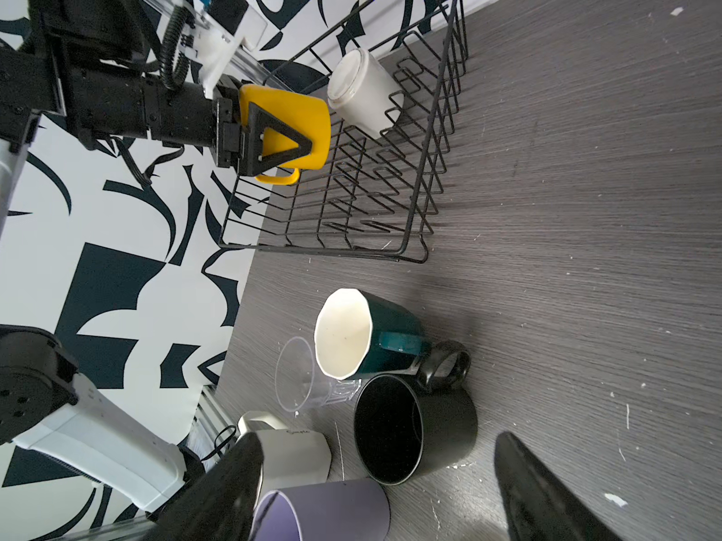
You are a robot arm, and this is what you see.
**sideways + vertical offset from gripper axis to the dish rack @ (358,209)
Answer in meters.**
0.044 meters to the left / 0.045 meters down

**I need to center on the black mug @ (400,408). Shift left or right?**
right

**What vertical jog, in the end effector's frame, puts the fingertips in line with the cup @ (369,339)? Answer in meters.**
0.086 meters down

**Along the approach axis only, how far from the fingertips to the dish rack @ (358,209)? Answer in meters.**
0.416 meters

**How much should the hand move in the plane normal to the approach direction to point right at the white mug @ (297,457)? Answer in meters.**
0.106 meters to the left / 0.267 meters down

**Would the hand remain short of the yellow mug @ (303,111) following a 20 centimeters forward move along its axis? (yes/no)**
yes

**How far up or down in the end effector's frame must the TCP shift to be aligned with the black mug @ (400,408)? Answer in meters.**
0.176 meters down

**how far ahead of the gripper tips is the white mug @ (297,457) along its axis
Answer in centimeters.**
17.5 centimeters

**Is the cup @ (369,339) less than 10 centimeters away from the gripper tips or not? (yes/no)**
no

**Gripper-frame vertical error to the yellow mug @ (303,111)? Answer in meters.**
0.087 meters up

